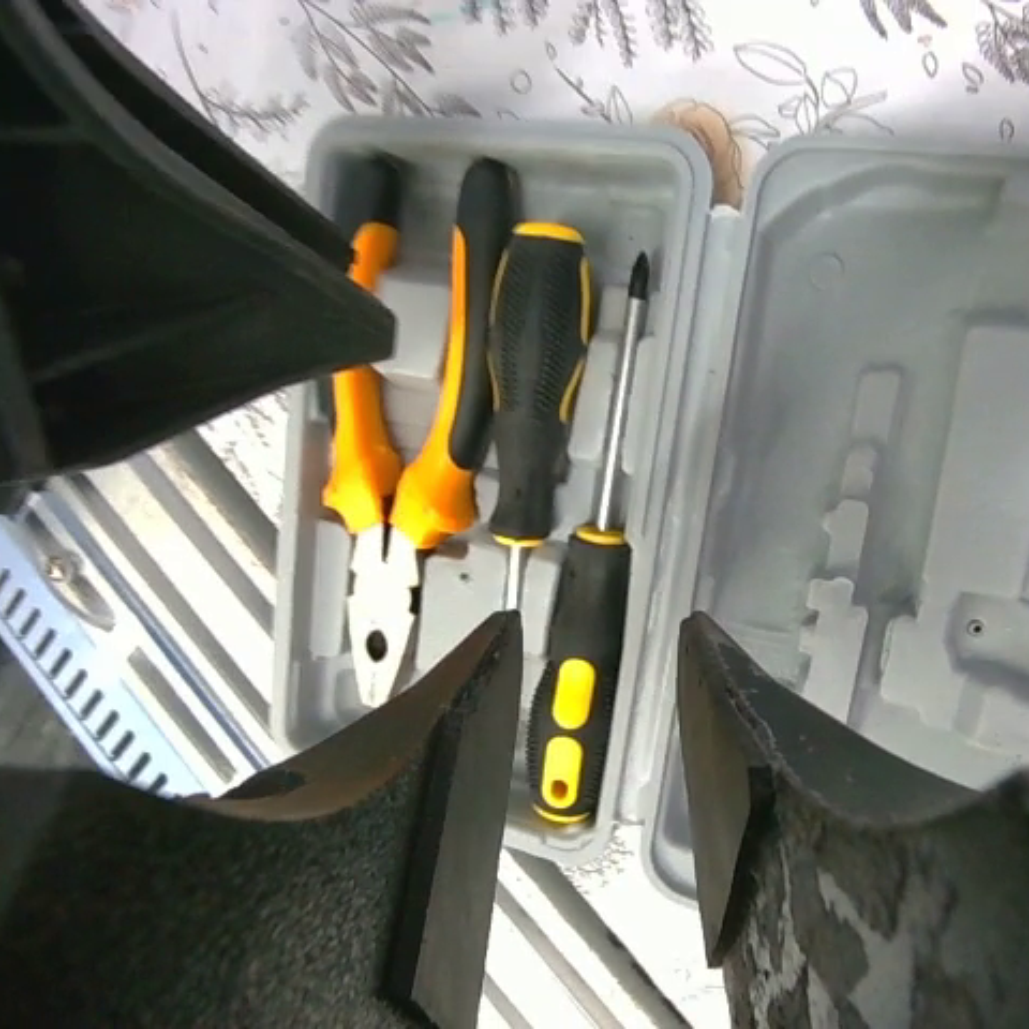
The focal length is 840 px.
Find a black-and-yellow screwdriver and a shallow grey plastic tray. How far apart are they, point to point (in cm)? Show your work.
Black-and-yellow screwdriver: at (573, 706), depth: about 22.9 cm
Shallow grey plastic tray: at (629, 187), depth: about 22.4 cm
Gap across the image: about 14.0 cm
Depth gap = 22.9 - 22.4 = 0.5 cm
Total distance = sqrt(gap across the image^2 + depth gap^2) = sqrt(14.0^2 + 0.5^2) = 14.0 cm
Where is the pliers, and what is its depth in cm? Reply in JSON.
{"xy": [395, 509], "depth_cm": 24.5}
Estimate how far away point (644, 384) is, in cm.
22.0
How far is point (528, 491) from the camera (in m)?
0.227
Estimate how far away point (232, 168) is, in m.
0.179
